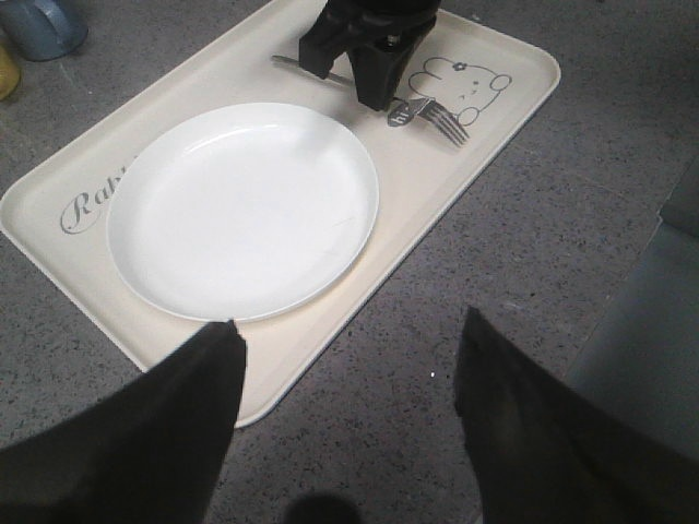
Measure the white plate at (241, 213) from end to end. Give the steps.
Physical size ~ 18.1 cm
Endpoints: (109, 211), (376, 211)
Size in pixels = 376 - 109 = 267 px
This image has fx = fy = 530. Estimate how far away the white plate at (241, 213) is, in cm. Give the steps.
Depth = focal length * physical size / size in pixels = 530 * 18.1 / 267 = 35.9 cm
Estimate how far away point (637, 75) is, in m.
0.428
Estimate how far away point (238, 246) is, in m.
0.362
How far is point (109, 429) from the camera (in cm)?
7.2
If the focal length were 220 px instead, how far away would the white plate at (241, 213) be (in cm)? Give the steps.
Depth = focal length * physical size / size in pixels = 220 * 18.1 / 267 = 14.9 cm
